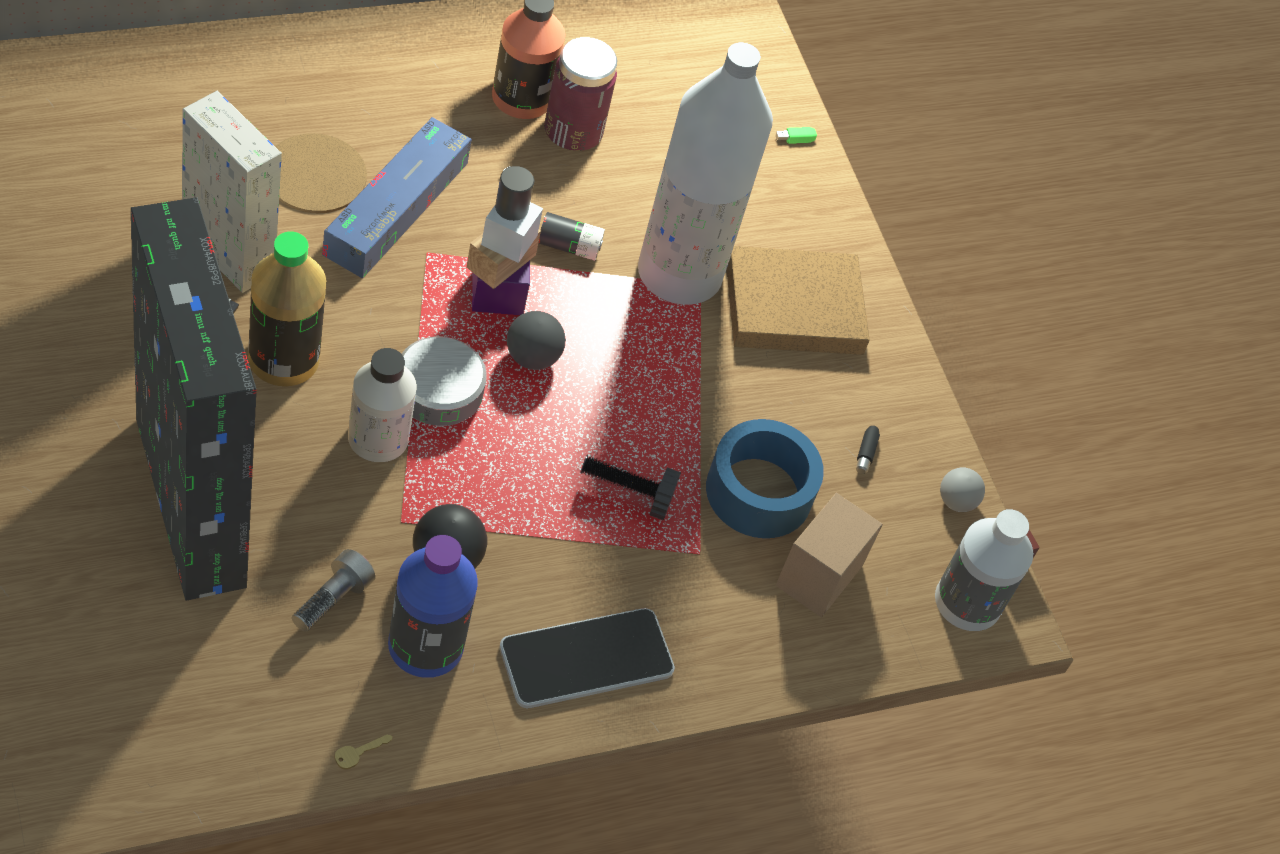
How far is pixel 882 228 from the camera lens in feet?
11.466

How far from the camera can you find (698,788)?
287.7 cm

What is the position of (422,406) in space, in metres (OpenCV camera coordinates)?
(-0.202, -0.019, 2.048)

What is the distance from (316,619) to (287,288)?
298 millimetres

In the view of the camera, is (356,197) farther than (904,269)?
No

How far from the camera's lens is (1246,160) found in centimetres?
372.4

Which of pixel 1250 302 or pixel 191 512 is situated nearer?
pixel 191 512

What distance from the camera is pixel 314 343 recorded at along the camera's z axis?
204.0 centimetres

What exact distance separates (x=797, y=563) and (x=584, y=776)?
952 millimetres

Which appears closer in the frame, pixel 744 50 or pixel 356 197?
pixel 744 50

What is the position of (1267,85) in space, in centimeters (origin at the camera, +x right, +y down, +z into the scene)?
(109.4, -59.6, 384.1)

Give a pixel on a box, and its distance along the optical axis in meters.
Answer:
[797, 300], 2.204 meters

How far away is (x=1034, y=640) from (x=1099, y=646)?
110.2 centimetres

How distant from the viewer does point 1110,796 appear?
297.5cm

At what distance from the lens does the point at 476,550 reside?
6.381 feet

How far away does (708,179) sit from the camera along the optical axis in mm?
2056

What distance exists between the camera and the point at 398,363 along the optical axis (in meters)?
1.960

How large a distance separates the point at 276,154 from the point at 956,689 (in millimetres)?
790
